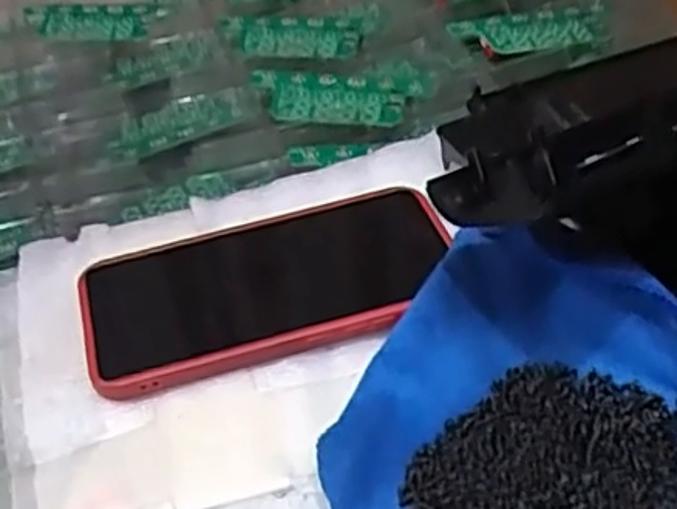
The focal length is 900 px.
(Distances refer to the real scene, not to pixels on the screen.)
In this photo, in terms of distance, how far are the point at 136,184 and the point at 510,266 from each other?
0.302 meters

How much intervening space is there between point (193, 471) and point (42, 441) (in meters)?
0.070

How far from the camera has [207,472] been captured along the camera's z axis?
331 millimetres

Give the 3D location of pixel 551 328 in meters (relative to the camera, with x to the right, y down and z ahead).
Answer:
(0.086, 0.030, 0.368)

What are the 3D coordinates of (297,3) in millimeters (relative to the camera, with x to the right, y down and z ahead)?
(-35, -214, 763)

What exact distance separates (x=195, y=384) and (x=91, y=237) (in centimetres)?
11.7

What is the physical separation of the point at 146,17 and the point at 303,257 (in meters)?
0.409

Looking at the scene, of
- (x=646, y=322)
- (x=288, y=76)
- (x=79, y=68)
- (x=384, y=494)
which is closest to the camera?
(x=384, y=494)

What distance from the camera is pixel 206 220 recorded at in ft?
1.404

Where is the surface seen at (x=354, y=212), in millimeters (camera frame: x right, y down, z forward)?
(8, -20, 433)

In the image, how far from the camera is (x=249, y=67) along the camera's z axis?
0.683 metres

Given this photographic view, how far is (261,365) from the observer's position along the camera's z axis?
0.369 meters

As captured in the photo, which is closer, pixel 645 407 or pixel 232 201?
pixel 645 407

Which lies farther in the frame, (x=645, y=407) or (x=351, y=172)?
(x=351, y=172)

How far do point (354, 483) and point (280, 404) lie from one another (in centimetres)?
5.3

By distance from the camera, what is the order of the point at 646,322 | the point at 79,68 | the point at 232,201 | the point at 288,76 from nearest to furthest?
the point at 646,322
the point at 232,201
the point at 288,76
the point at 79,68

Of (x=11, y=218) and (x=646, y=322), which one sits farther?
(x=11, y=218)

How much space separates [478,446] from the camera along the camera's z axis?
0.323m

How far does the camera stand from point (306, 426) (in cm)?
34.7

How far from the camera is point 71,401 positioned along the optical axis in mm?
365

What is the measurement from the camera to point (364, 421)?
32.8cm

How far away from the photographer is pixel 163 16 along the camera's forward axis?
75.3 cm

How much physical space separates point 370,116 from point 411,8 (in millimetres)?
138
